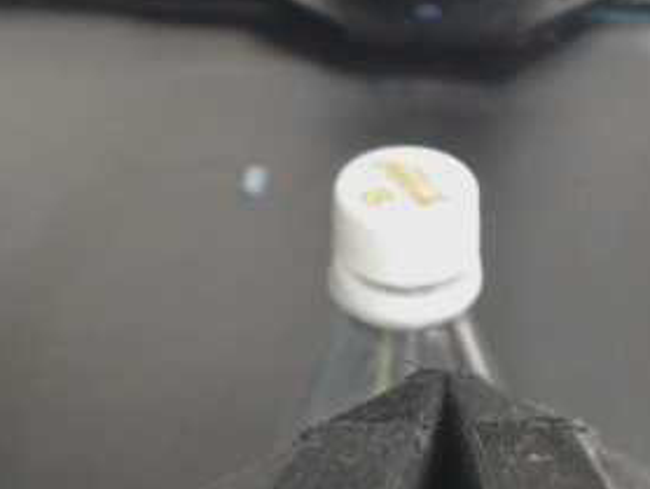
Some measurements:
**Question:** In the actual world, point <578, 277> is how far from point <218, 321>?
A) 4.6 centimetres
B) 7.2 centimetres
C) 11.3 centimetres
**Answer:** C

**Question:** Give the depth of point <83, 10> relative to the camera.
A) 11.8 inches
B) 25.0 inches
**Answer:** B

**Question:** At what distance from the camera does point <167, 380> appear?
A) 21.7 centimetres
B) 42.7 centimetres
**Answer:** B

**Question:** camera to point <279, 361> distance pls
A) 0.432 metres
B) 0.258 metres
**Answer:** A

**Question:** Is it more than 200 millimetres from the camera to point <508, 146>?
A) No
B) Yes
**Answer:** B

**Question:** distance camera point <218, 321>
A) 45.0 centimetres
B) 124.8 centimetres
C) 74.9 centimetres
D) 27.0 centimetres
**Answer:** A

